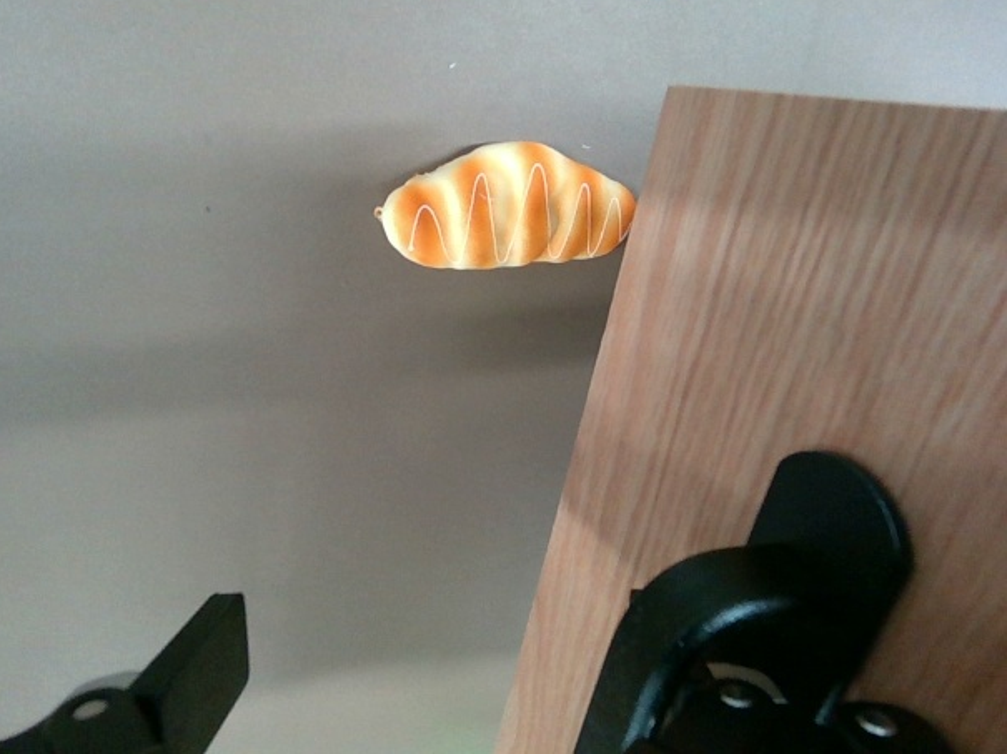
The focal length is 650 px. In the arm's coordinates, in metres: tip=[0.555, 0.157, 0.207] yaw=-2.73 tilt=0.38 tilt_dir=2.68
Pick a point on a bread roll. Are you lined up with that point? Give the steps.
Bread roll: pixel (516, 203)
Where the gripper would land: (355, 297)
Gap right in the image ~ 0.078 m
Gap up in the image ~ 0.052 m
Image right, in the arm's axes = (cos(yaw), sin(yaw)) = (cos(-2.73), sin(-2.73)) = (-0.916, -0.400)
Image up, in the arm's axes = (-sin(yaw), cos(yaw)) = (0.400, -0.916)
Move = gap right * image right + gap up * image up = 0.078 * (-0.916, -0.400) + 0.052 * (0.400, -0.916) = (-0.051, -0.079) m
Goal = tip + move = (0.555, 0.157) + (-0.051, -0.079) = (0.504, 0.078) m
Length of the move = sqrt((-0.051)**2 + (-0.079)**2) = 0.094 m
Lined up (within 0.02 m)? 0.094 >= 0.02, so no
